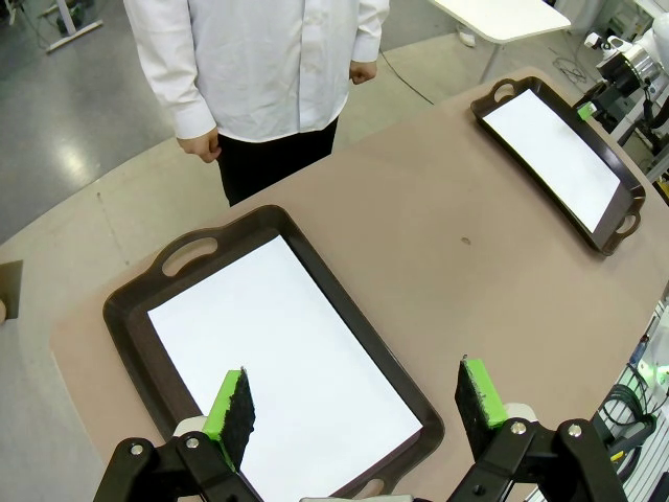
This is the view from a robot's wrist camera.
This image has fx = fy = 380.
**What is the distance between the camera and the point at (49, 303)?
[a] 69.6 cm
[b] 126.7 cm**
b

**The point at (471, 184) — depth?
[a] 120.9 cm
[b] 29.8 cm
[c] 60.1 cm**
c

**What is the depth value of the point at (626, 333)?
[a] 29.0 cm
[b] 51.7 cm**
b

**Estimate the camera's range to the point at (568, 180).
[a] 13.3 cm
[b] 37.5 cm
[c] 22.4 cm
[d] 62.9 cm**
d

